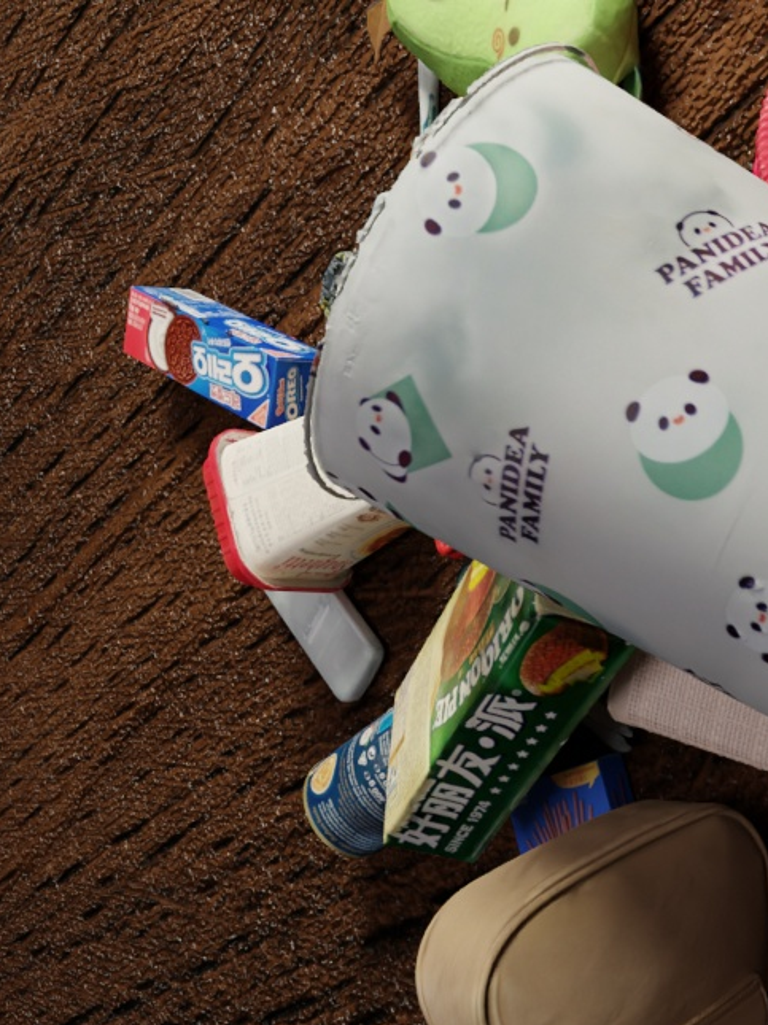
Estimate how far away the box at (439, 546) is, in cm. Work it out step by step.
Edge pixels: (377, 204), (465, 561)
Actual size parallel to the image plane ≈ 22.6 cm
Apparent size = √((465 - 377)² + (561 - 204)²) = 368 px
Focal length ≈ 1460 px
Distance = focal length · actual size / apparent size = 1460 · 22.6 / 368 = 89.7 cm
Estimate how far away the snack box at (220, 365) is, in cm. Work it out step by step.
Edge pixels: (127, 311), (306, 397)
Actual size parallel to the image plane ≈ 15.0 cm
Apparent size = √((306 - 127)² + (397 - 311)²) = 199 px
Distance = focal length · actual size / apparent size = 1460 · 15.0 / 199 = 110.1 cm
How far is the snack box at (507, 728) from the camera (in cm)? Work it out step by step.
Edge pixels: (537, 591), (394, 845)
Actual size parallel to the image plane ≈ 16.4 cm
Apparent size = √((537 - 394)² + (845 - 591)²) = 291 px
Distance = focal length · actual size / apparent size = 1460 · 16.4 / 291 = 82.3 cm
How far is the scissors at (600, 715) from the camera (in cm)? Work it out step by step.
Edge pixels: (475, 561), (620, 752)
Actual size parallel to the image plane ≈ 14.8 cm
Apparent size = √((620 - 475)² + (752 - 561)²) = 240 px
Distance = focal length · actual size / apparent size = 1460 · 14.8 / 240 = 90.0 cm
